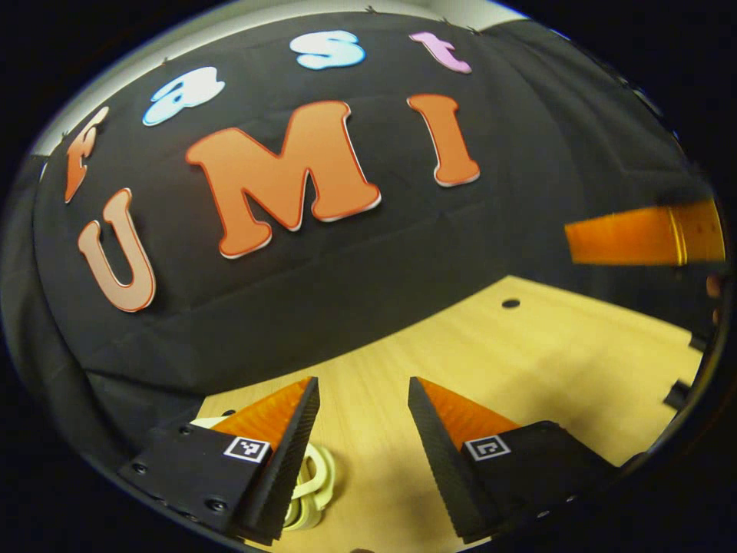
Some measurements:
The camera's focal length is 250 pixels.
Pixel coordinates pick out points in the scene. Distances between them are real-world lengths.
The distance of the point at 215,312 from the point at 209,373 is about 0.219 m.
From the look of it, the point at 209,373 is 0.506 m from the camera.
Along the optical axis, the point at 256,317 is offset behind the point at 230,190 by 0.103 m.
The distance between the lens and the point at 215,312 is 0.470 m.
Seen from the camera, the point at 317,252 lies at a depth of 0.513 m.
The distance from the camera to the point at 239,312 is 0.492 m.
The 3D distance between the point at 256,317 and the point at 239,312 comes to 0.042 m.
